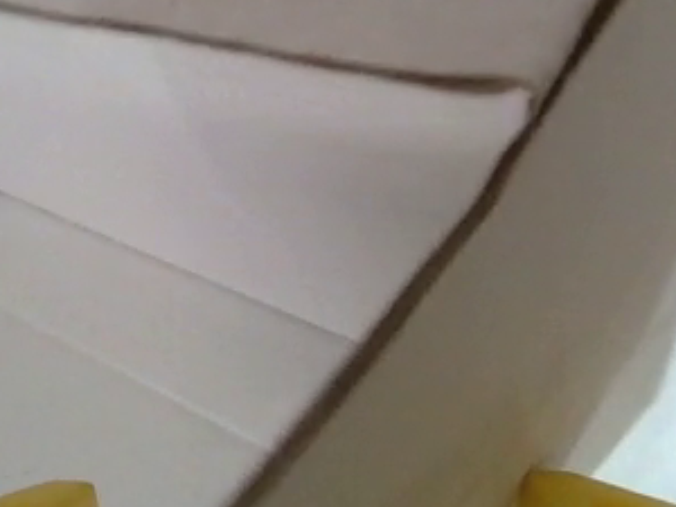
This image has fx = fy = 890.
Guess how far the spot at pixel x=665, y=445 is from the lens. 0.160 m.
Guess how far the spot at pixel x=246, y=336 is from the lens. 0.199 m.
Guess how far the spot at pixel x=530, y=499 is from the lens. 0.088 m.
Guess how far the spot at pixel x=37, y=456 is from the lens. 0.213 m.
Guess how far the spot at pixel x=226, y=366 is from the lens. 0.198 m.
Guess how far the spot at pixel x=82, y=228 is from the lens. 0.223 m.
